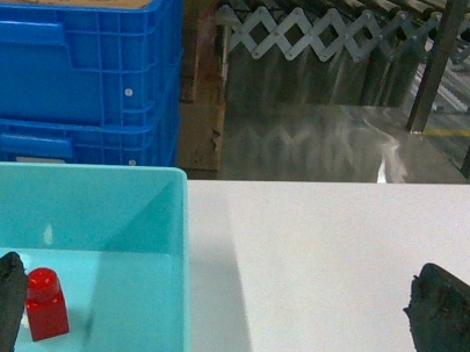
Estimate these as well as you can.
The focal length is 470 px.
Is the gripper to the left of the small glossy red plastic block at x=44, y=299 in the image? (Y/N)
N

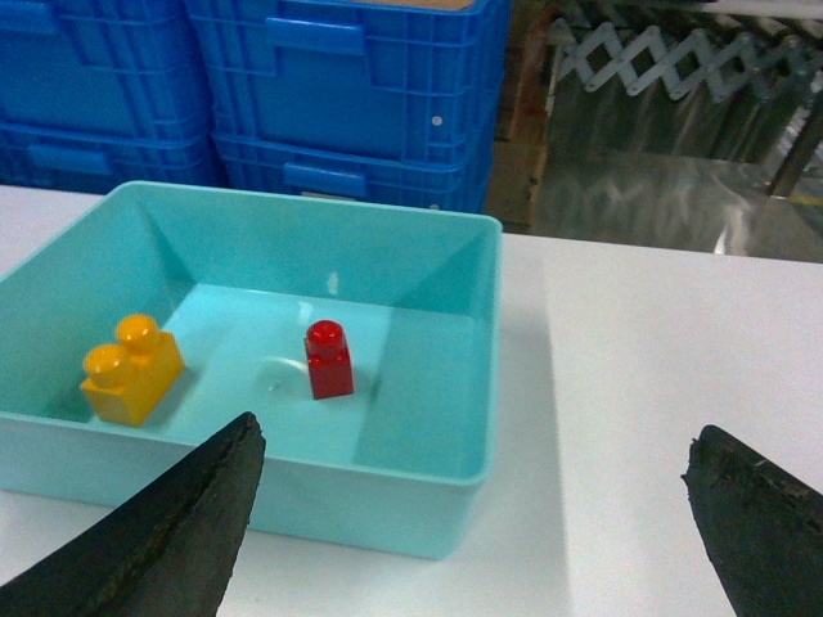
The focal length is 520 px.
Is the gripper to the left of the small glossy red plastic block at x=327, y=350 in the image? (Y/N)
N

